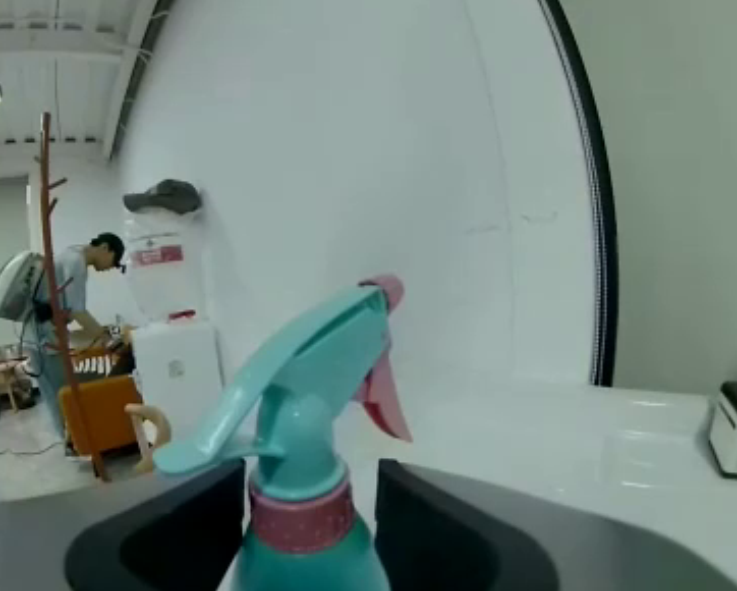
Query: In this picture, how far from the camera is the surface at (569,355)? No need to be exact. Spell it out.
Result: Thirteen inches.
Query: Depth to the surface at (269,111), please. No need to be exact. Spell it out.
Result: Twenty-six inches.
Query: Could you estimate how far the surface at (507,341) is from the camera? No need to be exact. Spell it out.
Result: Fifteen inches.
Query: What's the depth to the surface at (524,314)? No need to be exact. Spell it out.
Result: Fourteen inches.
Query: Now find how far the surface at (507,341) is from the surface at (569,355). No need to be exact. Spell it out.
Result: Three inches.
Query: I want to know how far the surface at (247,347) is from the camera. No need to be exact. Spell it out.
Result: Thirty-three inches.
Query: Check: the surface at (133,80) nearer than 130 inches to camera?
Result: Yes.
